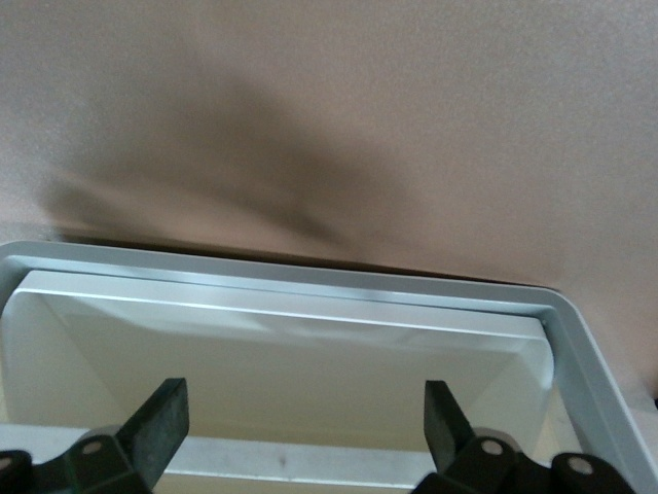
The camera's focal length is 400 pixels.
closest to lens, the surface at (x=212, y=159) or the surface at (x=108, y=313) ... The surface at (x=212, y=159)
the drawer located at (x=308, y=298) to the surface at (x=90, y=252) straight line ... 10.8 cm
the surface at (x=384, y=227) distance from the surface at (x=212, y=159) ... 8.0 cm
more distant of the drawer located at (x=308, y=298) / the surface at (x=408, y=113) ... The drawer located at (x=308, y=298)
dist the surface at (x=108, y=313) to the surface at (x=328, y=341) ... 10.9 cm
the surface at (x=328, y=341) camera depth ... 20.4 cm
